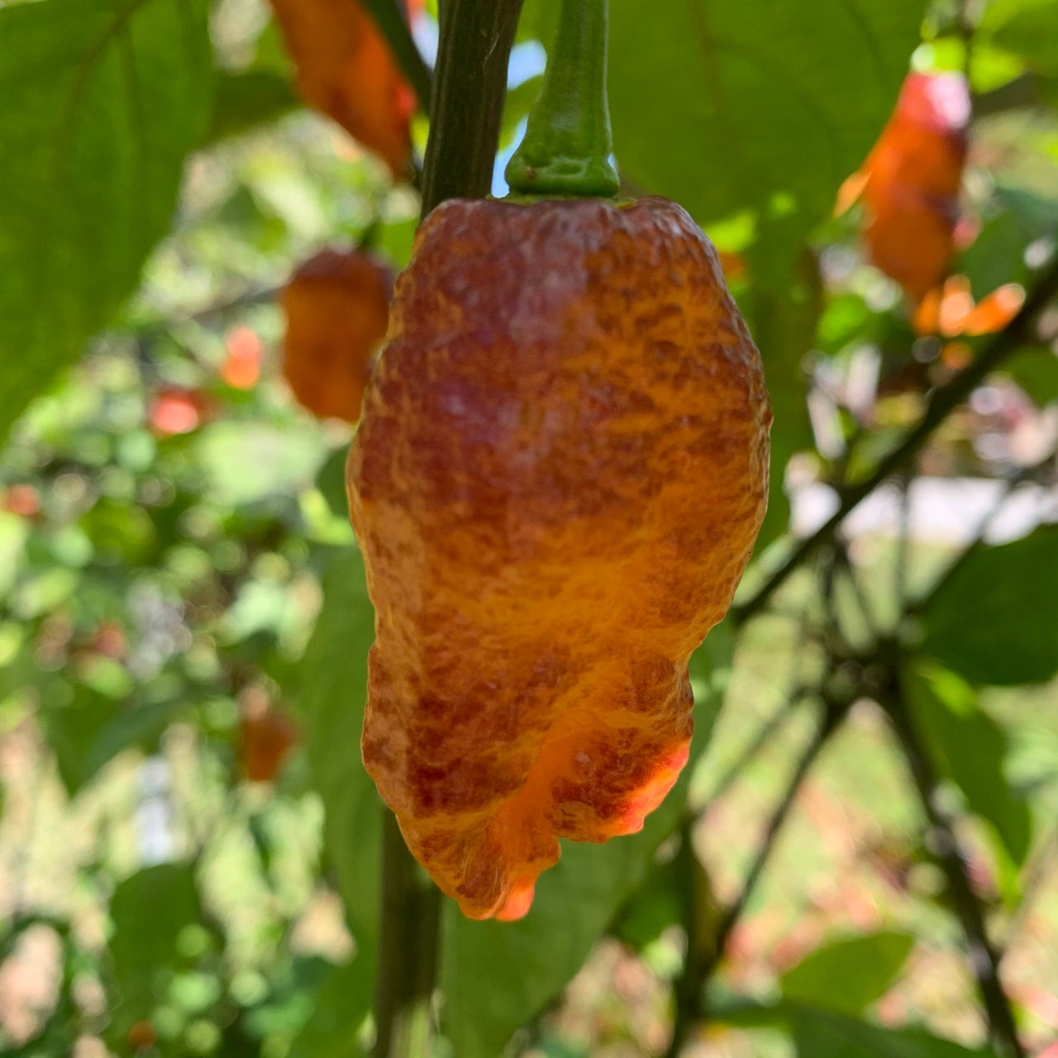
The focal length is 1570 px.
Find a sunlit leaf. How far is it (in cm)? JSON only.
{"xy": [968, 751], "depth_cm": 31.9}
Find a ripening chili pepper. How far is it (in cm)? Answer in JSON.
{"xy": [917, 183], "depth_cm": 32.0}
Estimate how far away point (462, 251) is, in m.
0.18
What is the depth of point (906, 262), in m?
0.32
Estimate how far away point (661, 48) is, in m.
0.23
